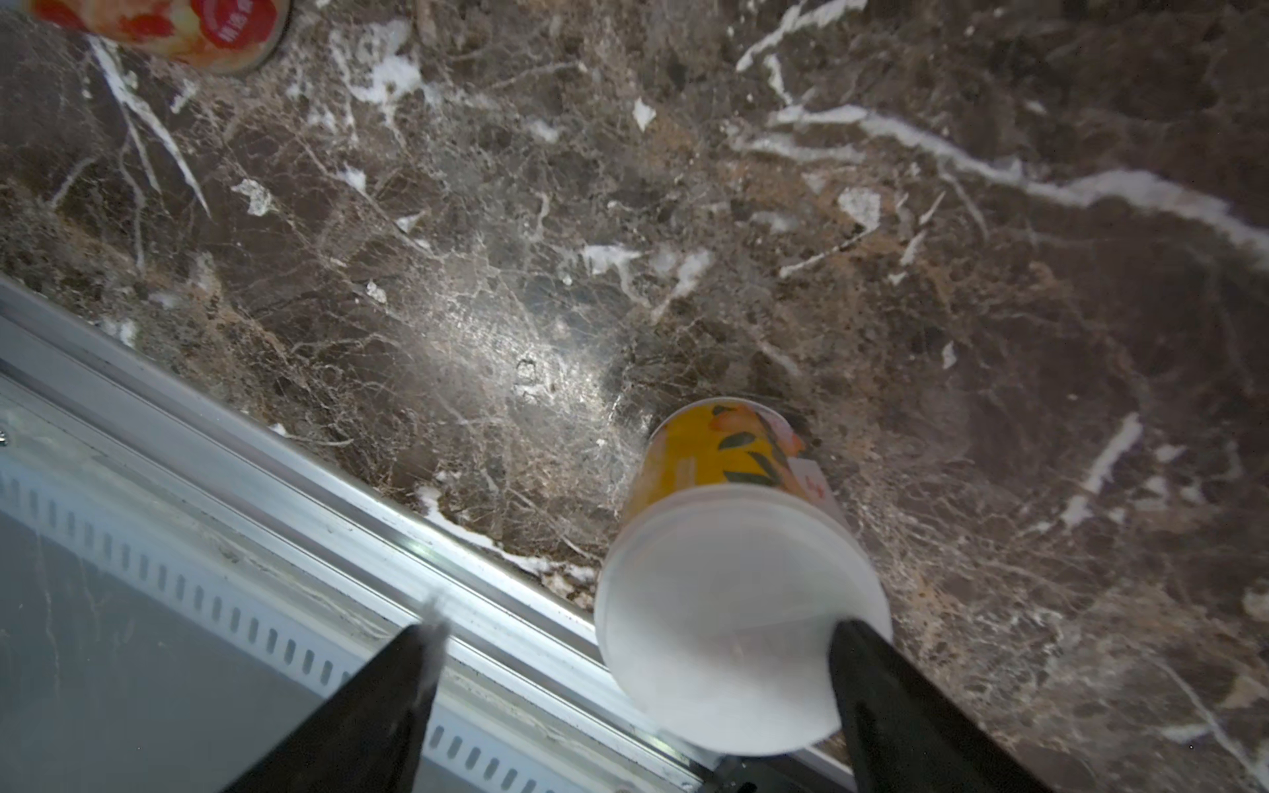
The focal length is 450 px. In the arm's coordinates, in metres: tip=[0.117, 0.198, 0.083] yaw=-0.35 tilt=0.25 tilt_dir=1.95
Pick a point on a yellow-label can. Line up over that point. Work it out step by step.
Yellow-label can: at (728, 453)
Going straight down, the gripper lands at: (637, 626)
Error right in the picture ≈ 0.019 m
Error up in the picture ≈ 0.032 m
Picture right, in the arm's axes = (cos(yaw), sin(yaw)) = (cos(-0.35), sin(-0.35)) = (0.939, -0.343)
Picture up, in the arm's axes = (-sin(yaw), cos(yaw)) = (0.343, 0.939)
Move = error right · picture right + error up · picture up = 0.019 · (0.939, -0.343) + 0.032 · (0.343, 0.939) = (0.029, 0.024) m
New position = tip + move = (0.117, 0.198) + (0.029, 0.024) = (0.146, 0.222) m
Length of the move = √(0.029² + 0.024²) = 0.038 m
Lined up before moving (within 0.02 m)? 0.038 ≥ 0.02, so no
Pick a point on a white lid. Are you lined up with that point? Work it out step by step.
White lid: at (734, 618)
Going straight down, the gripper lands at: (637, 626)
Error right in the picture ≈ 0.021 m
Error up in the picture ≈ 0.003 m
Picture right, in the arm's axes = (cos(yaw), sin(yaw)) = (cos(-0.35), sin(-0.35)) = (0.939, -0.343)
Picture up, in the arm's axes = (-sin(yaw), cos(yaw)) = (0.343, 0.939)
Move = error right · picture right + error up · picture up = 0.021 · (0.939, -0.343) + 0.003 · (0.343, 0.939) = (0.021, -0.004) m
New position = tip + move = (0.117, 0.198) + (0.021, -0.004) = (0.138, 0.194) m
Length of the move = √(0.021² + (-0.004)²) = 0.021 m
Lined up (within 0.02 m)? 0.021 ≥ 0.02, so no
